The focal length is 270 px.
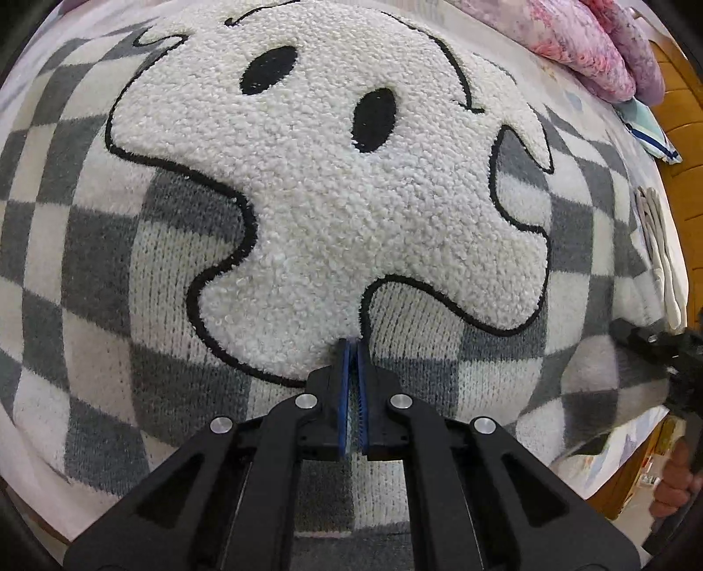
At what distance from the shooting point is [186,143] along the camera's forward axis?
9.0 centimetres

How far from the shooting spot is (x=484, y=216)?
0.398 ft

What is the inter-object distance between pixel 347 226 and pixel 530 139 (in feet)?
0.50

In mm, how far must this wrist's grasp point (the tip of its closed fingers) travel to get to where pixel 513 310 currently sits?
94

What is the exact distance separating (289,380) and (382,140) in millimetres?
112

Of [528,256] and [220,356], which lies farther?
[528,256]

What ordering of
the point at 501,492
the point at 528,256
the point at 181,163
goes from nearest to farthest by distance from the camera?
the point at 501,492 < the point at 181,163 < the point at 528,256

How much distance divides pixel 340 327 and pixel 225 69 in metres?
0.13

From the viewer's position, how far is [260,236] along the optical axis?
0.340 ft

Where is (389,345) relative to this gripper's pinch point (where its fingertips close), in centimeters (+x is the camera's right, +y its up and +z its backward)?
(1.8, 0.7, 1.1)

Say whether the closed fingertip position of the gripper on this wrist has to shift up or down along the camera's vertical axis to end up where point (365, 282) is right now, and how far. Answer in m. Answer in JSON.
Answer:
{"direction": "up", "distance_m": 0.035}

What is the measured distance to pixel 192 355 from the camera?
3.97 inches

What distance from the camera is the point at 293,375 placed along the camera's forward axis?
111 mm

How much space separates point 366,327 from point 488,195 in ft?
0.30

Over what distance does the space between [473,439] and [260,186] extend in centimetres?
11.9

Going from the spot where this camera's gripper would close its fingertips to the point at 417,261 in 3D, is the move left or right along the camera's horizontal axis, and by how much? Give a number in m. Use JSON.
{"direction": "right", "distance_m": 0.030}

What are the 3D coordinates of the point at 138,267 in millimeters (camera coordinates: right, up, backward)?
(-95, 8, -93)

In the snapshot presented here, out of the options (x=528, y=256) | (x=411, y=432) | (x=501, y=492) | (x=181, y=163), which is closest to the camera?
(x=501, y=492)

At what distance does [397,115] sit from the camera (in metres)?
0.10

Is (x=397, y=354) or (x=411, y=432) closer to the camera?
(x=411, y=432)

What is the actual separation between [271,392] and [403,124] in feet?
0.44

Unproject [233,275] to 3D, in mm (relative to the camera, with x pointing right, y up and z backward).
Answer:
(-48, 4, -102)

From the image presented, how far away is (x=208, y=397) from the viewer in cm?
10.0

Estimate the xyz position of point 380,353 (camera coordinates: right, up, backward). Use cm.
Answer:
(1.3, -3.1, -11.9)

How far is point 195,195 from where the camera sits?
0.318ft

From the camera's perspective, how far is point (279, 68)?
0.296ft
